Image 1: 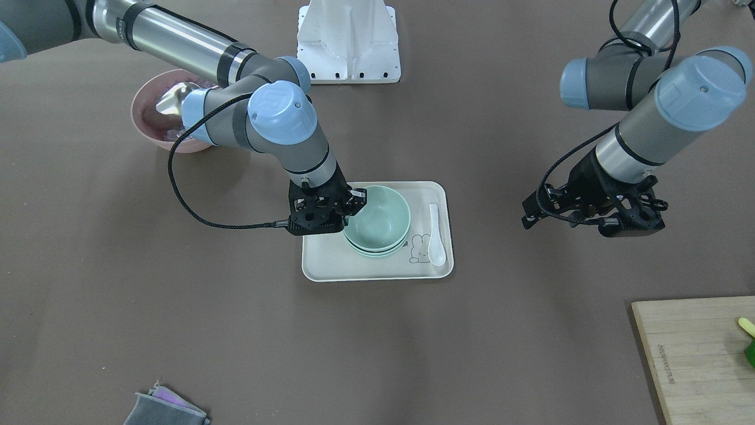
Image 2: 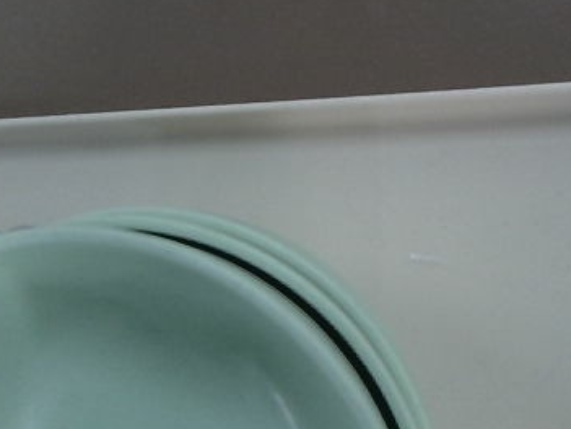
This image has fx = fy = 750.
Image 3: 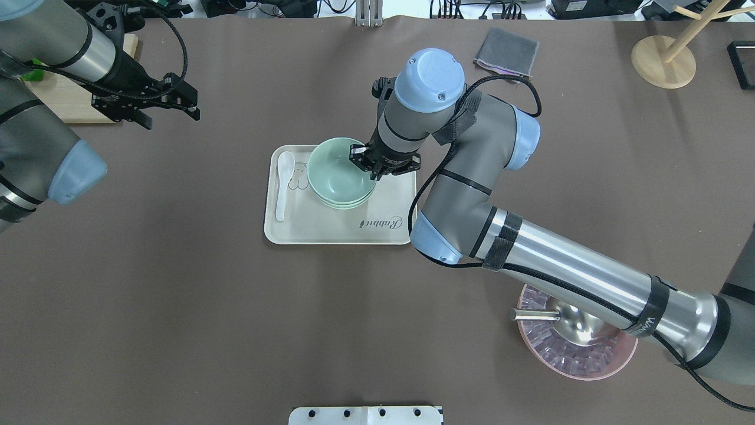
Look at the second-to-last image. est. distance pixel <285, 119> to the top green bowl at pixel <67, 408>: 101 mm
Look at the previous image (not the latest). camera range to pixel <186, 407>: 203 mm
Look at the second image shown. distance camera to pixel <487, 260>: 218 mm
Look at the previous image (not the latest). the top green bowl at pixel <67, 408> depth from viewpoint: 206 mm
